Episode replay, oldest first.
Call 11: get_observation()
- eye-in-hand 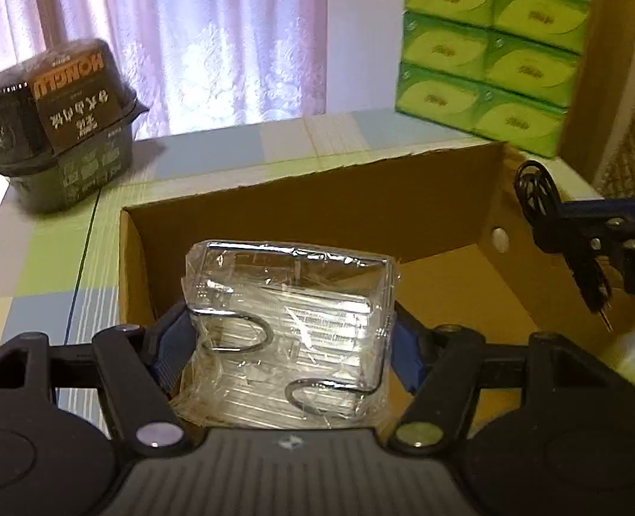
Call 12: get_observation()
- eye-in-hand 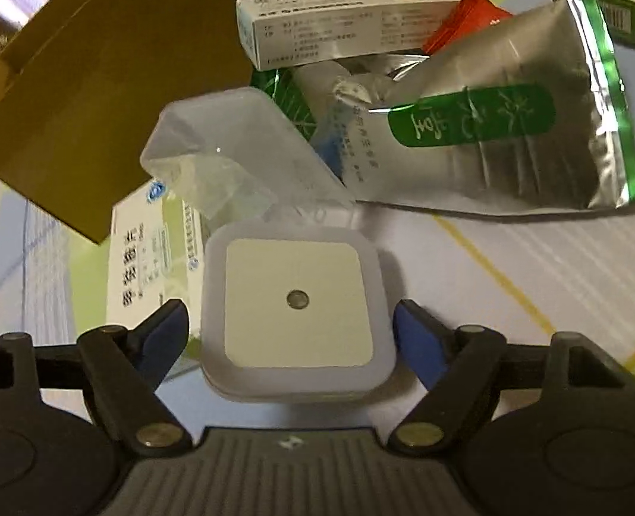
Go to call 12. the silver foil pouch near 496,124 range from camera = 16.2 cm.
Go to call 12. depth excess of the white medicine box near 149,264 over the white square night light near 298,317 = 10.6 cm.
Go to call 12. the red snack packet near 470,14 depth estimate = 21.7 cm.
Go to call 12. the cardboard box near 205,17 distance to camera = 26.6 cm.
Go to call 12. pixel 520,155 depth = 16.4 cm.
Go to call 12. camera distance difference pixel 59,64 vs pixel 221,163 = 5.0 cm.
